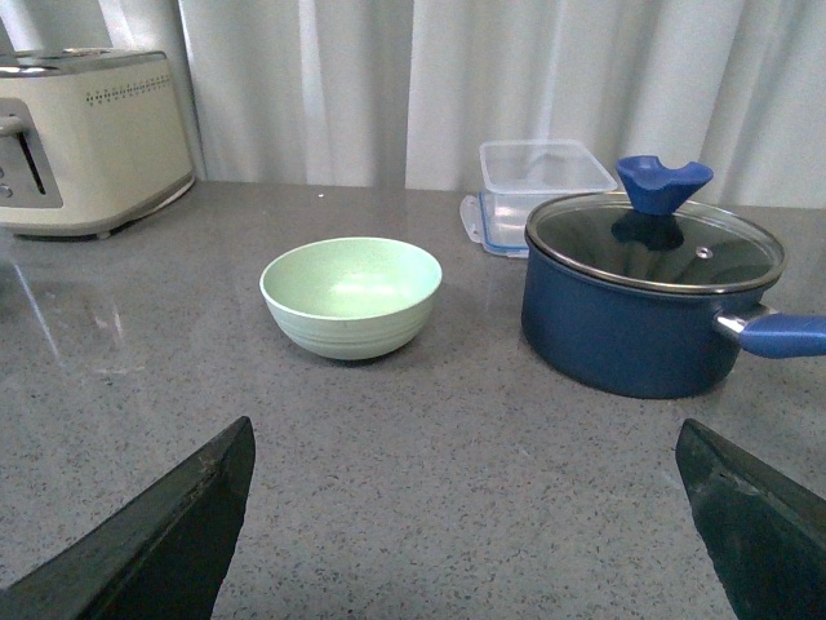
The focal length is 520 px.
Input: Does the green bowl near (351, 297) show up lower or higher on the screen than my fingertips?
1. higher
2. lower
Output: 1
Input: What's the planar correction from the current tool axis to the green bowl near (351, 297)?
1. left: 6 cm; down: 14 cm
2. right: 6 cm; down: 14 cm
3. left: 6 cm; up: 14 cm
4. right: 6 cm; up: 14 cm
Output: 1
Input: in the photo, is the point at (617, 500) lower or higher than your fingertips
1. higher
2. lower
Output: 2
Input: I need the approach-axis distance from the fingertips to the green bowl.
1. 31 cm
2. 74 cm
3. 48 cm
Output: 1
